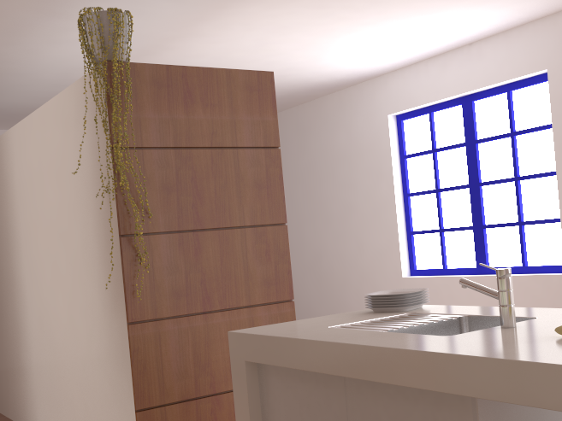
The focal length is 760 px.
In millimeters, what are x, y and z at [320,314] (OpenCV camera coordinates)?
(402, 1065, 7693)

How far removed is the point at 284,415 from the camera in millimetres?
2548

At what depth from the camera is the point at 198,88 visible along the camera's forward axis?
3.76 meters

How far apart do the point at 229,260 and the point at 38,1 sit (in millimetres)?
1746

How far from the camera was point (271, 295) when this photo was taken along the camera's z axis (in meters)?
3.88

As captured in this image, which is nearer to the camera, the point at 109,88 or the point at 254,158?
the point at 109,88

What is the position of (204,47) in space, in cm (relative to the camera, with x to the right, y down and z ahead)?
(-52, -112, 532)

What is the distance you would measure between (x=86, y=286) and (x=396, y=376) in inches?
92.7

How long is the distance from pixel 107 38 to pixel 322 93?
3998mm

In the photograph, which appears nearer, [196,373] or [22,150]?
[196,373]

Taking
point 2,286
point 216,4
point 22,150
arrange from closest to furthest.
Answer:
point 216,4 → point 22,150 → point 2,286

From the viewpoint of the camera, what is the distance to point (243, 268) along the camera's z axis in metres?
3.80

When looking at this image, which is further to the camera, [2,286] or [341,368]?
[2,286]

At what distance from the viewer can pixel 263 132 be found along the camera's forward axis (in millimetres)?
3934

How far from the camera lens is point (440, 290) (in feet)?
20.3

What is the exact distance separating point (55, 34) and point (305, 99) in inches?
126

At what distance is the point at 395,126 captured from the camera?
669cm

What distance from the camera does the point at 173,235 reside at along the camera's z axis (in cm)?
362

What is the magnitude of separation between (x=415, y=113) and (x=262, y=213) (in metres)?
3.01

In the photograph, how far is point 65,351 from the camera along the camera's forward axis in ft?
14.2

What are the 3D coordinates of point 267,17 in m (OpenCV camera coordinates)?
(-0.08, -1.19, 4.74)

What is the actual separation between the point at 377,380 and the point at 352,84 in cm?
524

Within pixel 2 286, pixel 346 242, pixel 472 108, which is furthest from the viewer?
pixel 346 242
